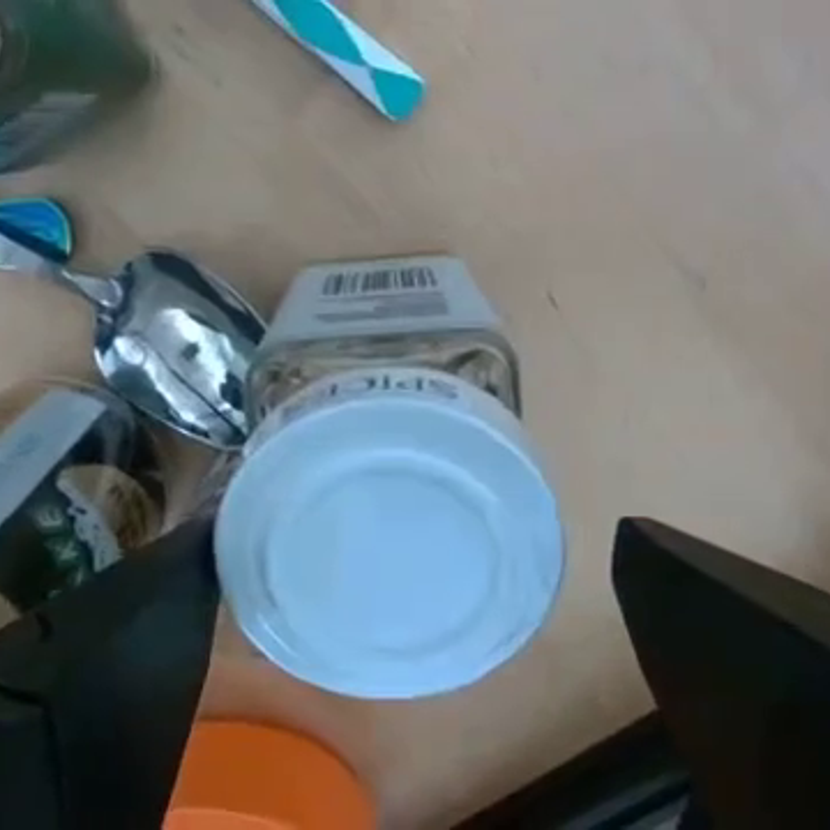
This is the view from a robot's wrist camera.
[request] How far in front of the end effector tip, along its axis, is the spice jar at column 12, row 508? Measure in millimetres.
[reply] 29 millimetres
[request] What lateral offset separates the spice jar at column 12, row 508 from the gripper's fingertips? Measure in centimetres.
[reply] Left: 7.3 centimetres
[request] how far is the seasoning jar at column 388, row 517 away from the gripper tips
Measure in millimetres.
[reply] 18 millimetres
